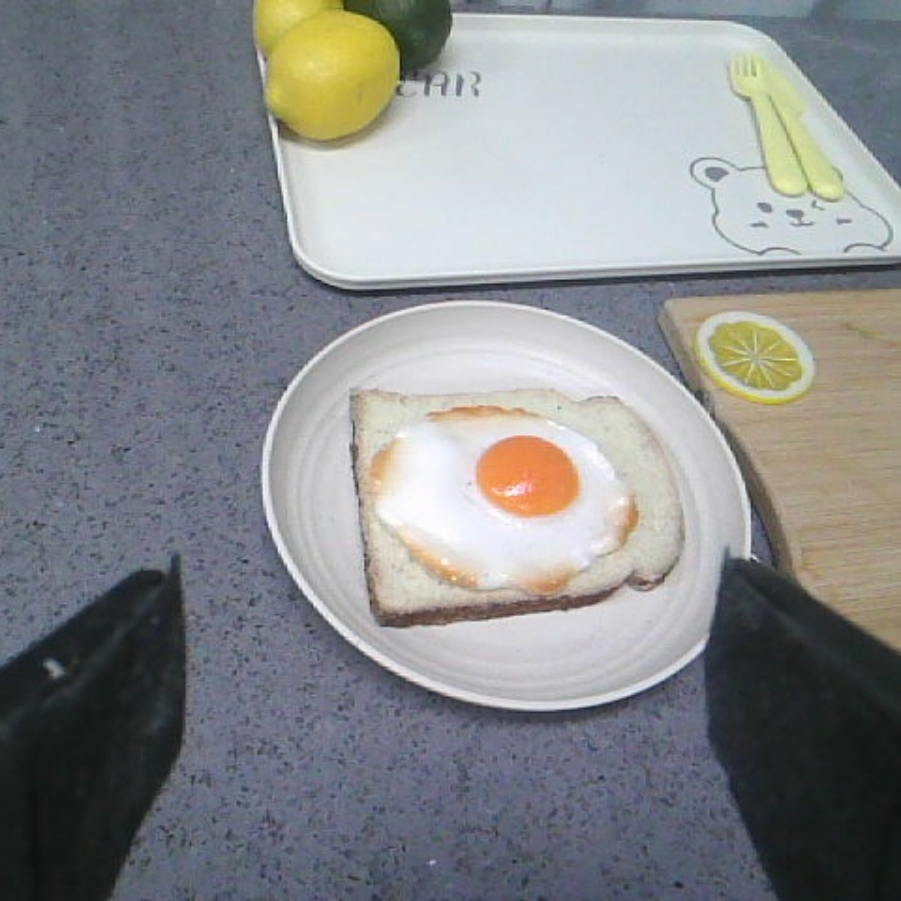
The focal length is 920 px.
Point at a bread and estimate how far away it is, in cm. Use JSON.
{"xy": [410, 595], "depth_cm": 34.1}
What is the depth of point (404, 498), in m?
0.359
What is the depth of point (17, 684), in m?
0.078
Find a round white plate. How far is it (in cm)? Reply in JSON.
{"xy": [601, 652], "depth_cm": 35.1}
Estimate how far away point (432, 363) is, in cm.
43.1
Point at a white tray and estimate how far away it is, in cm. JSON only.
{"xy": [567, 145], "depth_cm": 57.5}
